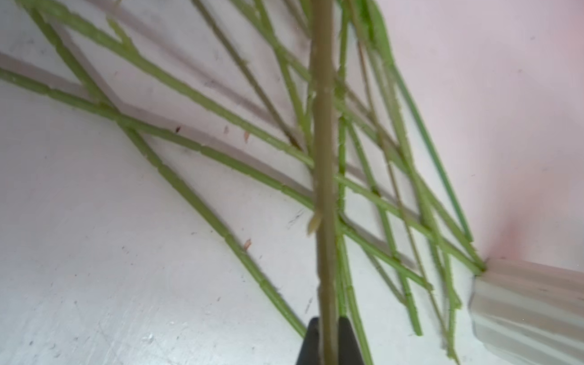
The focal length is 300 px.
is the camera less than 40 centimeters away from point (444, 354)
Yes

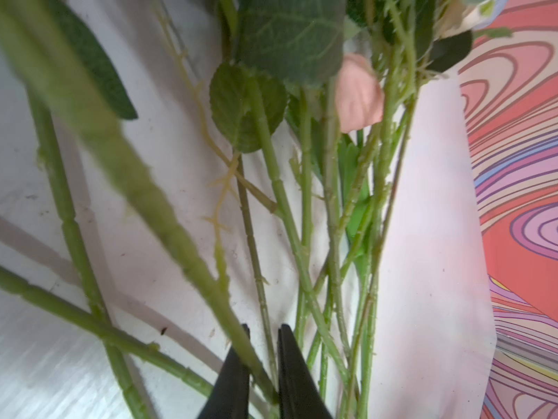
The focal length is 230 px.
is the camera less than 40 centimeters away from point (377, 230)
Yes

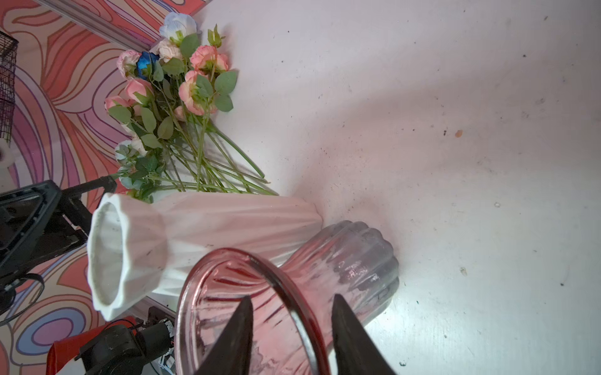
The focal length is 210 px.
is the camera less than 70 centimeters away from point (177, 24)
Yes

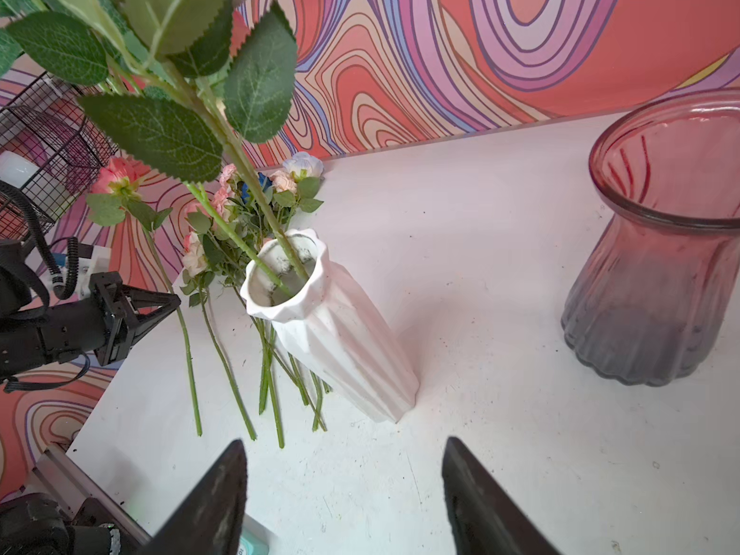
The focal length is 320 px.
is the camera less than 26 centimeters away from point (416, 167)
No

